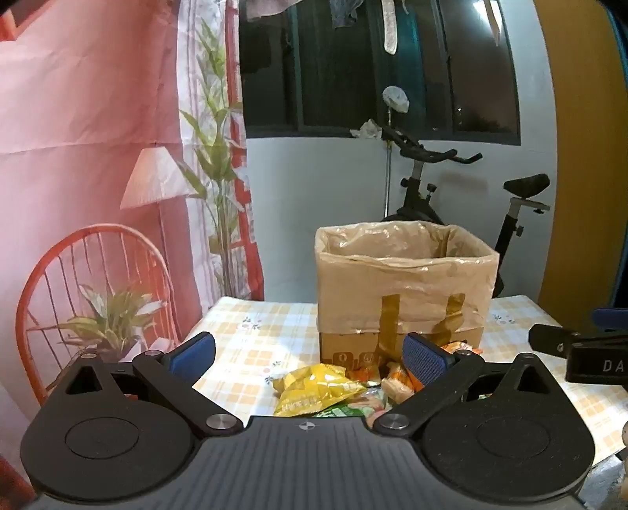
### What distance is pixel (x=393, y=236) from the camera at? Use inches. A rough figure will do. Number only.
24

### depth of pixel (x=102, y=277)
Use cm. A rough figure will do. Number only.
42

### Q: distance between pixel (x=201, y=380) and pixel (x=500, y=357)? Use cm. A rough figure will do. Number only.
58

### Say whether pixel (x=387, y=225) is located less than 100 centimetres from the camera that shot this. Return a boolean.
true

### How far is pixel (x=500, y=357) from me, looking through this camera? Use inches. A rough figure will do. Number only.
19

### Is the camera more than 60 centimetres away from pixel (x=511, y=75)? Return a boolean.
true

